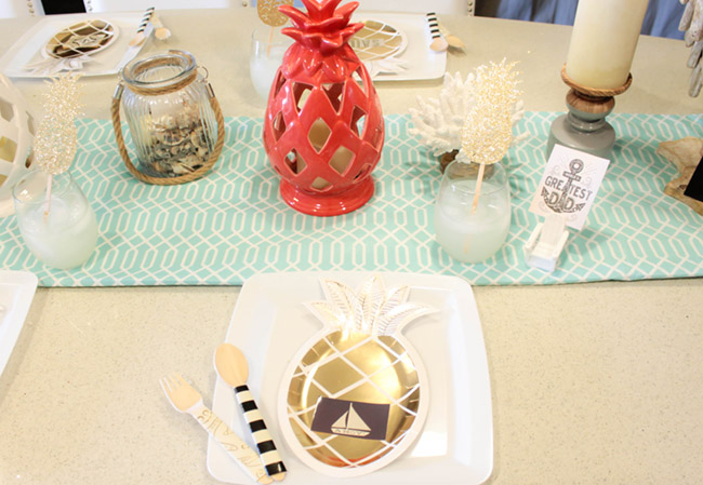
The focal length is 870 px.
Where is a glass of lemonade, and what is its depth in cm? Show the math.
Location: (468, 221)
Edge pixels: (468, 261), (476, 163)
Size in the image = sqrt((476 - 468)^2 + (261 - 163)^2) = 98 px
True size: about 12.2 cm
Depth = focal length * true size / size in the image = 870 * 12.2 / 98 = 108.3 cm
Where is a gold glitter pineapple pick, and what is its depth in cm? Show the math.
Location: (489, 119)
Edge pixels: (472, 213), (503, 59)
Size in the image = sqrt((503 - 472)^2 + (213 - 59)^2) = 157 px
True size: about 17.9 cm
Depth = focal length * true size / size in the image = 870 * 17.9 / 157 = 99.2 cm
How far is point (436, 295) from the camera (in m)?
1.032
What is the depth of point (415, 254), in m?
1.128
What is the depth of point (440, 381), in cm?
96.9
